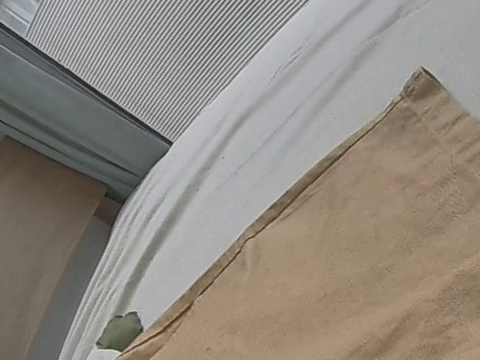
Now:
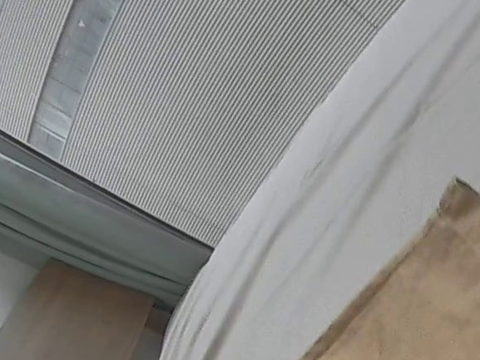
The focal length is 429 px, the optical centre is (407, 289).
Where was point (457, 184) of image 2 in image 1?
[421, 73]
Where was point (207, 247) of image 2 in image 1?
[166, 140]
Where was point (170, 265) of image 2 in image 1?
[127, 155]
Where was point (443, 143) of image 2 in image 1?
[416, 43]
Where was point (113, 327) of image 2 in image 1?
[62, 211]
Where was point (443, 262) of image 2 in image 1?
[399, 136]
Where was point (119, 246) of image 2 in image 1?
[76, 131]
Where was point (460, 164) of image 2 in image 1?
[427, 59]
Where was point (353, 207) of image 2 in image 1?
[322, 96]
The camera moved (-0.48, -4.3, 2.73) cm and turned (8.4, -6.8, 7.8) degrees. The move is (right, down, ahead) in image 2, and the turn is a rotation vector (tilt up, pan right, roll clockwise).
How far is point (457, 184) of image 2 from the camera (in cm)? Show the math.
In image 1: (421, 73)
Lens distortion: too large to triangulate
Depth: about 26.3 cm
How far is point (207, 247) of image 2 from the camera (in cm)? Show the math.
In image 1: (166, 140)
Lens distortion: too large to triangulate
Depth: about 131.7 cm
